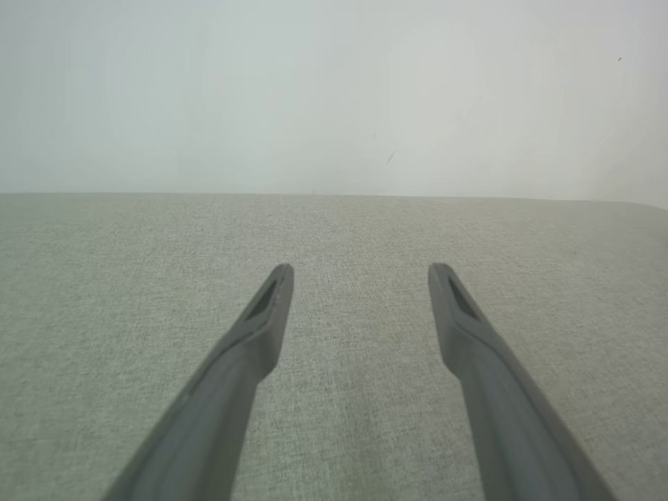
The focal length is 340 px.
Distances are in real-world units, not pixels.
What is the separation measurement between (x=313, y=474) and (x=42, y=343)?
0.494 ft

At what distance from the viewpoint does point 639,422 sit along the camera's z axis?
6.17 inches

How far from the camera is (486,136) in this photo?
56.6 cm

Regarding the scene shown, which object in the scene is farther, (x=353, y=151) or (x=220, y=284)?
(x=353, y=151)

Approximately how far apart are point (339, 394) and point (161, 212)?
0.776ft

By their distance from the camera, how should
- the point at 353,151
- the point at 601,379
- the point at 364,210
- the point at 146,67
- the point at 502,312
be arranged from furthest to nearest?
the point at 353,151, the point at 146,67, the point at 364,210, the point at 502,312, the point at 601,379

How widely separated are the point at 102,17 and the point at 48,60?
86 millimetres

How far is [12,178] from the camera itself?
474 mm

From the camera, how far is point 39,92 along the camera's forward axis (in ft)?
1.416

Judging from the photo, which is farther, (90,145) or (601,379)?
(90,145)

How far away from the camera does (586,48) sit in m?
0.516

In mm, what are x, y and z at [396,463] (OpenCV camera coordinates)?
(26, 89, 135)

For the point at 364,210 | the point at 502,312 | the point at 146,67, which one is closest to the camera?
the point at 502,312

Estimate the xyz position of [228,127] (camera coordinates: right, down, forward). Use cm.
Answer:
(-14.7, -17.4, 49.3)

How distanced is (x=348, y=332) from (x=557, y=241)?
0.254 m

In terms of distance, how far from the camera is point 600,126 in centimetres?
59.4

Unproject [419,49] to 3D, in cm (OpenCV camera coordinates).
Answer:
(12.3, -28.8, 48.1)

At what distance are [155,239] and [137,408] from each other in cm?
14.3

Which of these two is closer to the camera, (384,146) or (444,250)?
(444,250)

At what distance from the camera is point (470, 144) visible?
56.9 cm

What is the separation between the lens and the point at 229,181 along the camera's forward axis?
1.743 feet

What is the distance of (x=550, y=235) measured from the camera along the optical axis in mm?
327

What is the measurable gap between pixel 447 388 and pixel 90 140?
538 millimetres
